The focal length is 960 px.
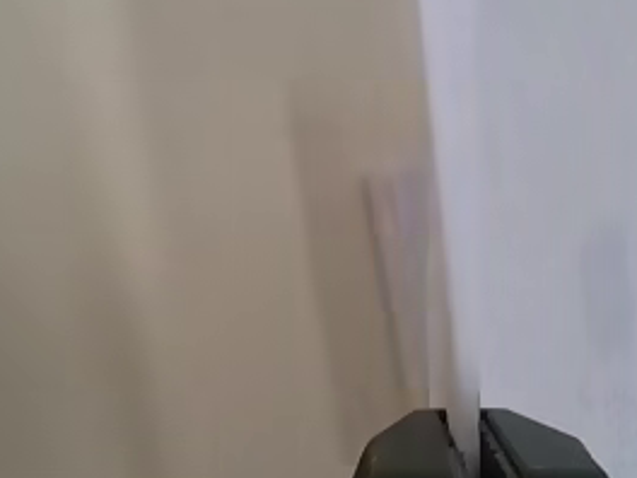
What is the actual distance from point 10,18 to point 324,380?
0.088 m

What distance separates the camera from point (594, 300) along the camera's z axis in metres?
0.146

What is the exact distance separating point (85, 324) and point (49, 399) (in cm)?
1.4

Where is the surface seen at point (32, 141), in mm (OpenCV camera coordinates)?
(-45, -15, 157)

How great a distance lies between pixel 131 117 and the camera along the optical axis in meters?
0.170

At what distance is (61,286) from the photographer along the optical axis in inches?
6.27

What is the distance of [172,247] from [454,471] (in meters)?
0.106

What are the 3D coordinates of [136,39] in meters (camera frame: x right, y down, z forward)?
(-0.031, -0.034, 0.171)

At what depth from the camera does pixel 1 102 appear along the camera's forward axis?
0.154 metres

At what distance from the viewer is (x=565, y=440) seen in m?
0.083

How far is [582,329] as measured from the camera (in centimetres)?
14.4

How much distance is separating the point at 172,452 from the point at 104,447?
0.013 meters

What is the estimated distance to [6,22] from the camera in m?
0.154

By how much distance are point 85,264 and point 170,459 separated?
0.038m

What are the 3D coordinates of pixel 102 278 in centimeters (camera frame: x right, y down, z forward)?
(-3.6, 0.7, 16.4)

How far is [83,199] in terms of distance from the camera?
0.535 ft

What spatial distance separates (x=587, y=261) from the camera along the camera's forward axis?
146 millimetres
